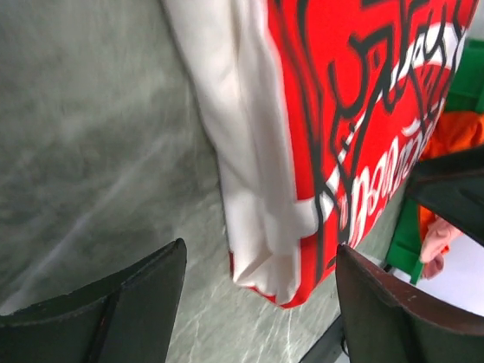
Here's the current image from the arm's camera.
Input: How far to the left or right of where the gripper is pointing is the t-shirt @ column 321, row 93?
Output: Right: 0.027m.
Input: Along the gripper's pointing direction, would the t-shirt lie beyond a 0.08m advance? (Y/N)
Output: N.
